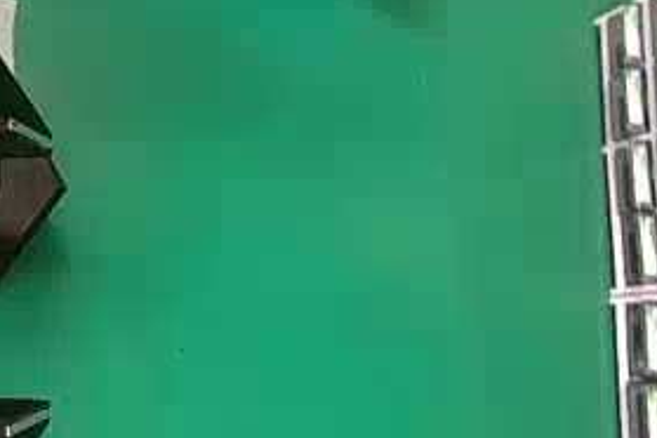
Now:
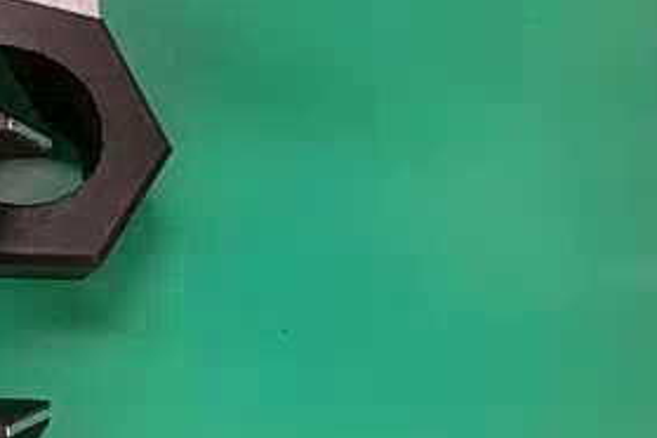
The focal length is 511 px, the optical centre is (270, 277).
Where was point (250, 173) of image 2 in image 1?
[155, 206]
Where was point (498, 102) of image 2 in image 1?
[393, 148]
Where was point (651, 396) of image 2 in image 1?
[531, 414]
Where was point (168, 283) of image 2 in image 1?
[71, 306]
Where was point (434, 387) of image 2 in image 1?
[325, 404]
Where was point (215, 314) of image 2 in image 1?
[116, 334]
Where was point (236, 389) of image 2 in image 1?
[133, 404]
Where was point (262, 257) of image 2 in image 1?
[163, 283]
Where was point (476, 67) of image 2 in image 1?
[374, 117]
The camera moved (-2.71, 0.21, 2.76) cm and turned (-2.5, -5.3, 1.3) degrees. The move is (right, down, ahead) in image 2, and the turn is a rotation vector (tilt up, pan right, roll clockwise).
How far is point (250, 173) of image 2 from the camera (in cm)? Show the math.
Match in image 1: (155, 206)
Lens distortion: small
With the camera's turn undone = (155, 206) rotated by (2.5, 5.3, -1.3) degrees = (201, 187)
Parallax in x = 201 − 250 = -49 px
Pixels from centre = 201 − 270 = -69 px
Depth = (focal length × move right − pixels from centre × move ahead) ÷ parallax = (511 × (-2.71) − (-69) × 2.76) ÷ (-49) = (-1384.81 − (-190.44)) ÷ (-49) = -1194.37 ÷ (-49) = 24.4 cm
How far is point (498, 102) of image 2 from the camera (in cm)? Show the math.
Match in image 1: (393, 148)
Lens distortion: small
With the camera's turn undone = (393, 148) rotated by (2.5, 5.3, -1.3) degrees = (443, 117)
Parallax in x = 443 − 498 = -55 px
Pixels from centre = 443 − 270 = 173 px
Depth = (focal length × move right − pixels from centre × move ahead) ÷ parallax = (511 × (-2.71) − 173 × 2.76) ÷ (-55) = (-1384.81 − 477.48) ÷ (-55) = -1862.29 ÷ (-55) = 33.9 cm
